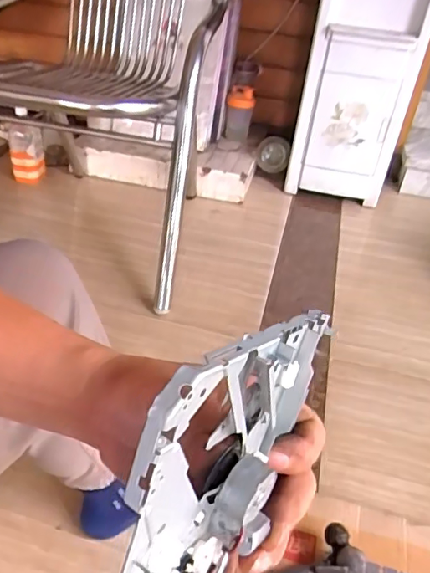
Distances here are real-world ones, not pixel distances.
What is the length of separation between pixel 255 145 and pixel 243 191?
25.3 centimetres

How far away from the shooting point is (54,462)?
521 mm

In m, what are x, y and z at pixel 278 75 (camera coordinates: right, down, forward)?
(0.217, -0.736, 1.824)

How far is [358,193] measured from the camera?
1.676 metres

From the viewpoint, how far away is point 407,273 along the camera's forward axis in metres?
1.402

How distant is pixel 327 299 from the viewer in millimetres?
1275

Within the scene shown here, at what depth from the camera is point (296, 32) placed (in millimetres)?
1825

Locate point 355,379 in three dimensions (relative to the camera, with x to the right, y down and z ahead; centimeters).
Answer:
(27.9, 18.5, 103.6)

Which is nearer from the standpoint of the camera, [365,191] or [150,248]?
[150,248]

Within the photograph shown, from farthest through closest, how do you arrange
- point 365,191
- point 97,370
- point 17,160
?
point 365,191, point 17,160, point 97,370

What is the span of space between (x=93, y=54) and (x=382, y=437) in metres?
1.251

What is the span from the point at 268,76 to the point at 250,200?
496 millimetres

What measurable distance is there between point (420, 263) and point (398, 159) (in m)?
0.579

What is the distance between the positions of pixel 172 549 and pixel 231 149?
161.9 centimetres

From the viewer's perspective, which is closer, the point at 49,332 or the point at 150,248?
the point at 49,332

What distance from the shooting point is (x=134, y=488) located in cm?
14.7

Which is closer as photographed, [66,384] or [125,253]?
[66,384]

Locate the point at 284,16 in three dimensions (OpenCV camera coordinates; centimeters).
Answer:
(23.2, -92.1, 178.4)

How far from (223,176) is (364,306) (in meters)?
0.583

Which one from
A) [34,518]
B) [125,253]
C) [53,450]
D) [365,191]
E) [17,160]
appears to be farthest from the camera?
[365,191]

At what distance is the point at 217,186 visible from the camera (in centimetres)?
156.2

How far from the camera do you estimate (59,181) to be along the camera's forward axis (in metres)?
1.594

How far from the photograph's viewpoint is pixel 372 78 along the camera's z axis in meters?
1.477
